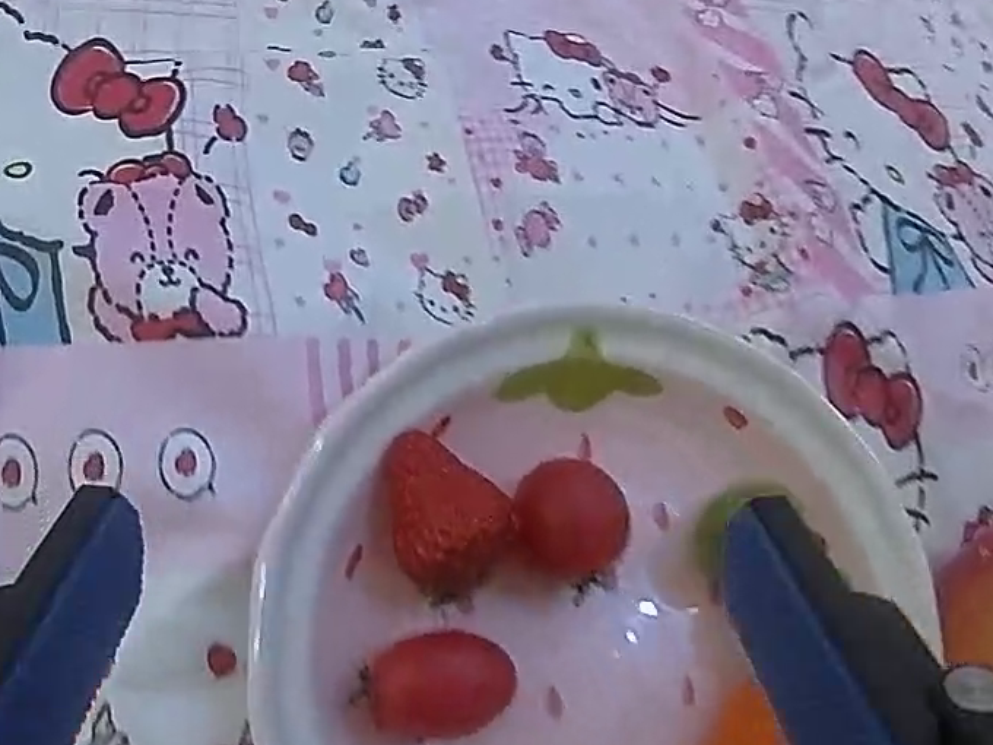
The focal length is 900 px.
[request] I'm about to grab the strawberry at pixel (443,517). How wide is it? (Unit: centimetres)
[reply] 3.7 centimetres
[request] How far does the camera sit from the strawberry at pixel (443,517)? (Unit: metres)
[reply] 0.213 metres
